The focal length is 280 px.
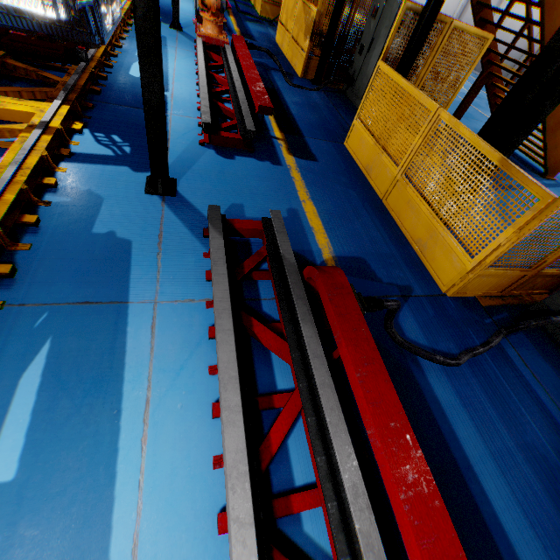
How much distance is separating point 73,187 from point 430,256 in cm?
460

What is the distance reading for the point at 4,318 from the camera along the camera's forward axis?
2.18m

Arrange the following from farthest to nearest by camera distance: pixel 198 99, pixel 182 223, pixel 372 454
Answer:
pixel 198 99
pixel 182 223
pixel 372 454

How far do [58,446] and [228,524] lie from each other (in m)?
1.20

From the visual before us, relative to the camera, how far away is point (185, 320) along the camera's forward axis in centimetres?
254

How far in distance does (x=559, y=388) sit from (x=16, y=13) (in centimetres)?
898

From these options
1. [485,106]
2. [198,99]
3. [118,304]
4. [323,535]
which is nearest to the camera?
[323,535]

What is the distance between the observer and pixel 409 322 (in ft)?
10.5

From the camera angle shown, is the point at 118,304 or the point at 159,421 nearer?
the point at 159,421

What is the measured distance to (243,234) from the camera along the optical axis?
10.8 ft

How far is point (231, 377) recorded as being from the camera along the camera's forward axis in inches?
76.4

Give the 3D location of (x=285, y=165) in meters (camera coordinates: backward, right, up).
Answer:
(-4.80, 0.10, 1.96)

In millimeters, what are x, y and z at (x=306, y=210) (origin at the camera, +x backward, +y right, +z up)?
(-4113, 392, 1022)

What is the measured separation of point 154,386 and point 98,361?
0.47 m

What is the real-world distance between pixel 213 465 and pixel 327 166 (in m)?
4.86

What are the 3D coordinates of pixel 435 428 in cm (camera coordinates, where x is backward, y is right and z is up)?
(-248, 138, -132)

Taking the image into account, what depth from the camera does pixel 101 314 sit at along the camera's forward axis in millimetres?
2387

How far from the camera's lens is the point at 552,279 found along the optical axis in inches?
155

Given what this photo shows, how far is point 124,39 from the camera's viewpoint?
22.0 feet

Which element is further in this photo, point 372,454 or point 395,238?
point 395,238

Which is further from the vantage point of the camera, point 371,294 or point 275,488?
point 371,294

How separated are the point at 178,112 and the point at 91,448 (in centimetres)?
528

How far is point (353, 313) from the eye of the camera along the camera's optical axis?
2.28m
